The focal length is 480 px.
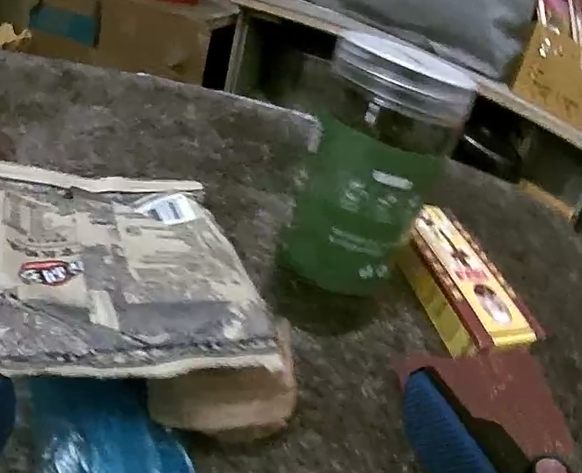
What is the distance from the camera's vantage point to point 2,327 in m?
0.110

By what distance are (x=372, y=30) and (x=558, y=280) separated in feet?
1.918

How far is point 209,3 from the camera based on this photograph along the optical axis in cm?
74.2

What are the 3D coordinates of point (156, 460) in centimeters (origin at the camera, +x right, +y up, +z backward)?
(-3.6, -6.3, -11.9)

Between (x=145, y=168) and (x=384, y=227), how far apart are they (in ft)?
0.561

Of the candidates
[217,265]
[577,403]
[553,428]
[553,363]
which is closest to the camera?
[217,265]

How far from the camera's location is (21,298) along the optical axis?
0.121 m

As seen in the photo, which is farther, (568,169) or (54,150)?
(568,169)

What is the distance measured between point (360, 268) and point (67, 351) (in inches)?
4.99

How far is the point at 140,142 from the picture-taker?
1.030 feet

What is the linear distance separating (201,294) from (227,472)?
0.065 m

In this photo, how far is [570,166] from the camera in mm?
765

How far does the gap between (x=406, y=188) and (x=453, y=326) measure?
3.69 inches

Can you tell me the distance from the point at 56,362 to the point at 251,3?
74.1 cm

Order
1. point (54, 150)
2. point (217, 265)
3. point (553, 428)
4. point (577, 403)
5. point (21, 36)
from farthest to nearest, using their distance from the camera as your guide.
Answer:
point (21, 36) → point (54, 150) → point (577, 403) → point (553, 428) → point (217, 265)

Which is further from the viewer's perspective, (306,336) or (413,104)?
(306,336)

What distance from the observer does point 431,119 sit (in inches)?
6.70

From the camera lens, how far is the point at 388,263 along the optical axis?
20.8 centimetres

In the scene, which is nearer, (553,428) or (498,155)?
(553,428)

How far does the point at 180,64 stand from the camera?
645 millimetres

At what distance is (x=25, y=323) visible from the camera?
4.51 inches

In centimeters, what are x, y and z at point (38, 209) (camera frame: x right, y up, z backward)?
(-9.6, 1.0, -16.4)

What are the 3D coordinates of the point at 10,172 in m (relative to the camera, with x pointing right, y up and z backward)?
(-0.120, 0.028, -0.178)
